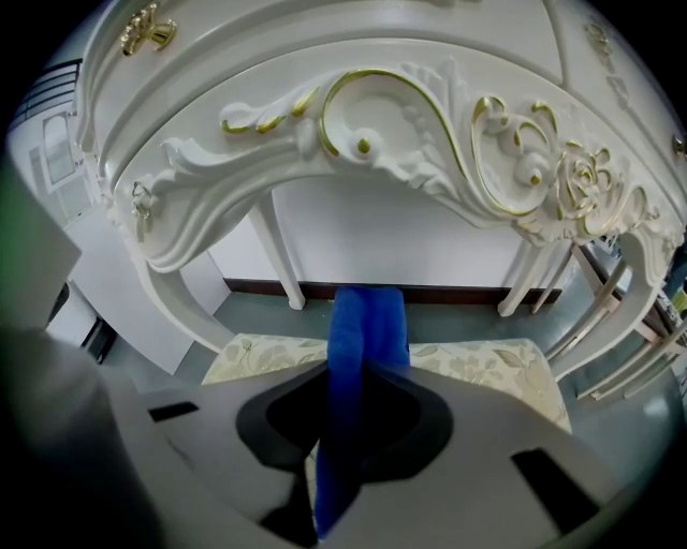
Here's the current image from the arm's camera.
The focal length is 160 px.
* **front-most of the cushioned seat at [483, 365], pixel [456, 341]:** the cushioned seat at [483, 365]
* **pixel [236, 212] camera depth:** 3 inches
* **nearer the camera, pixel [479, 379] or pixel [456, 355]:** pixel [479, 379]
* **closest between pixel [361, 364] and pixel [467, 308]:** pixel [361, 364]
